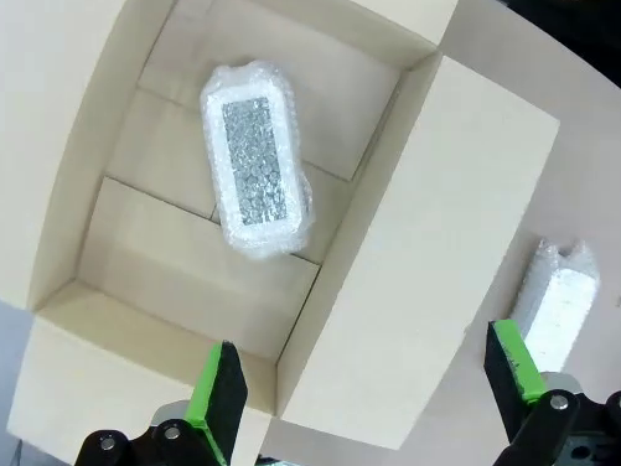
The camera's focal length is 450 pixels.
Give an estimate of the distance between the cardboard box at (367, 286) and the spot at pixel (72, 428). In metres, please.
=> 0.312 metres.
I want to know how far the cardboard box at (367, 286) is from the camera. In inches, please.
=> 14.2 inches.
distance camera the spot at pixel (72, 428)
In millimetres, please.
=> 361 millimetres.
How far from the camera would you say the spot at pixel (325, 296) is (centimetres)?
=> 39.4 centimetres.
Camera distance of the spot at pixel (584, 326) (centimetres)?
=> 50.3 centimetres.
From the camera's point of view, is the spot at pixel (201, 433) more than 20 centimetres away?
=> Nope.
